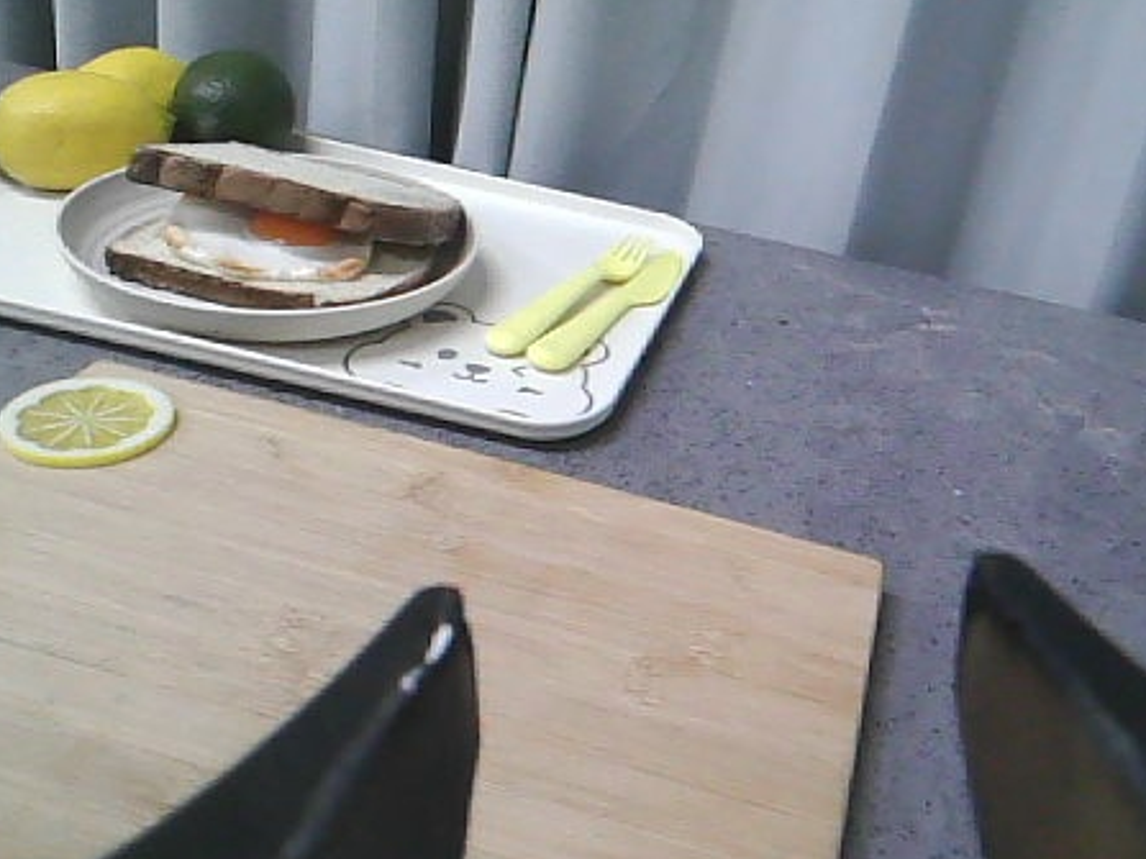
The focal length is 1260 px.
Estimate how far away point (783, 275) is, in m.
0.748
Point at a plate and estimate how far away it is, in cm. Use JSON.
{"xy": [108, 206], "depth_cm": 64.3}
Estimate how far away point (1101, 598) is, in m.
0.505
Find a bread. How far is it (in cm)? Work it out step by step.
Pixel: (244, 175)
Opposite edges: (140, 149), (461, 227)
Apparent size = √((461 − 140)² + (227 − 149)²) = 330 px
Real size ≈ 15.5 cm
Distance from the camera = focal length × real size ÷ apparent size = 1260 × 15.5 ÷ 330 = 59.2 cm
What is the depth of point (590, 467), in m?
0.531
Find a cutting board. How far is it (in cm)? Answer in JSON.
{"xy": [108, 629], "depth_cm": 38.3}
